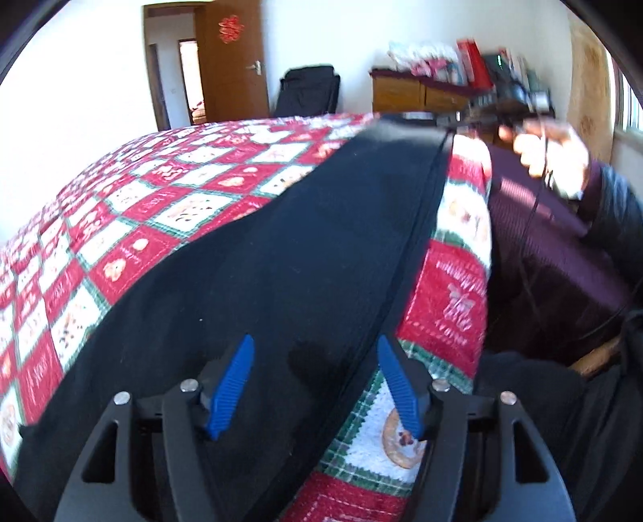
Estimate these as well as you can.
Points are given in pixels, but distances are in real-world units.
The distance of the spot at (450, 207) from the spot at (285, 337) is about 0.188 metres.
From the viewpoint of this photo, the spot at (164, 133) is 0.768 metres away.
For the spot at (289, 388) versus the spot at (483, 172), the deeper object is the spot at (483, 172).
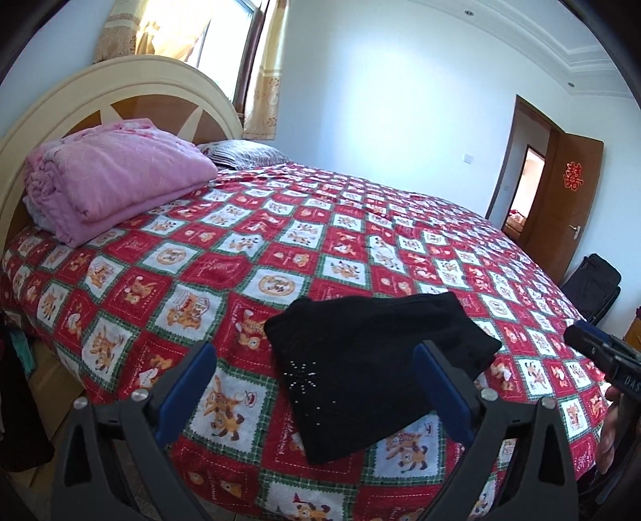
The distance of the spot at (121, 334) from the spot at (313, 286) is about 0.281 metres.
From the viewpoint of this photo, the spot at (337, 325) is 0.249 metres away.
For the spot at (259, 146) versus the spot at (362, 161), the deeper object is the spot at (362, 161).
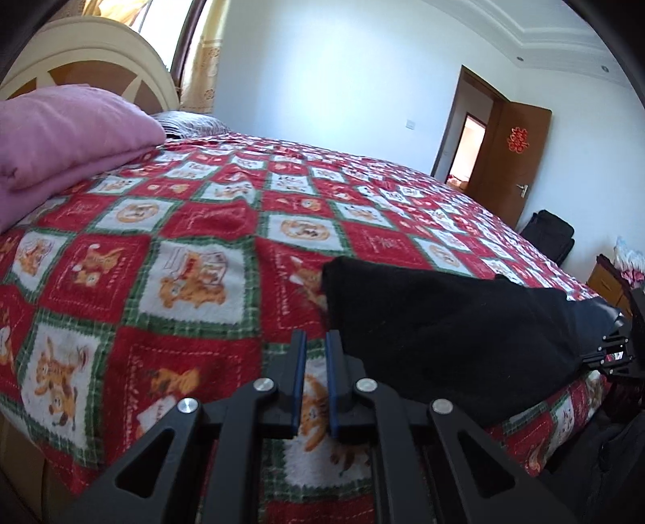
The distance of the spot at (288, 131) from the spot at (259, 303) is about 2.342 metres.
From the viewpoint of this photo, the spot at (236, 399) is 0.064 metres away.
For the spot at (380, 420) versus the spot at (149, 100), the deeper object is the spot at (149, 100).
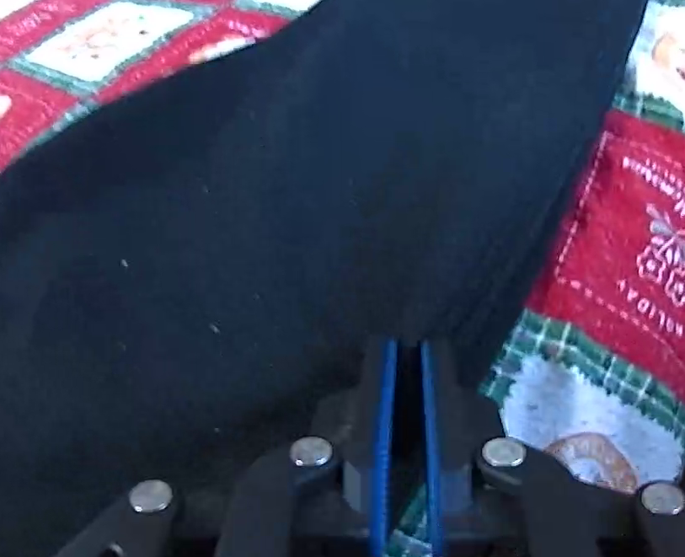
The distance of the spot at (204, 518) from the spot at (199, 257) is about 0.074 metres.
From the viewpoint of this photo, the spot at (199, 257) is 0.131 metres away.
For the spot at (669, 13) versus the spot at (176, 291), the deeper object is the spot at (669, 13).
